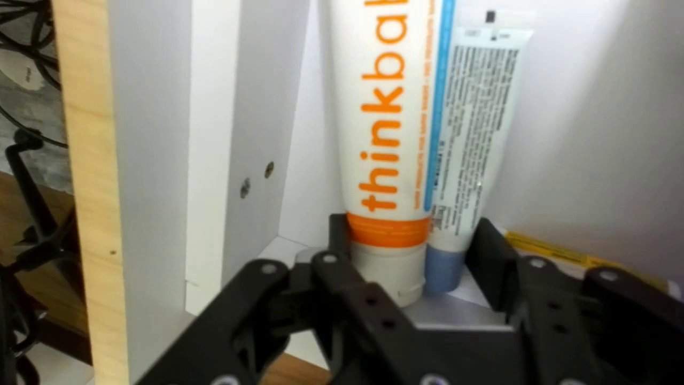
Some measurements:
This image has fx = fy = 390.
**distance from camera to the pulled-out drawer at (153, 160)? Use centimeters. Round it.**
12cm

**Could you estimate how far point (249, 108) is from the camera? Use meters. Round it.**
0.13m

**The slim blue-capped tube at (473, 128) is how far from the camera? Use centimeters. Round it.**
14cm

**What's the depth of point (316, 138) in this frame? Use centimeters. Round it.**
18cm

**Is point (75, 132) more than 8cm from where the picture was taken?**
yes

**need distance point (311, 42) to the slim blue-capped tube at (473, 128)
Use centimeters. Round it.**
7cm

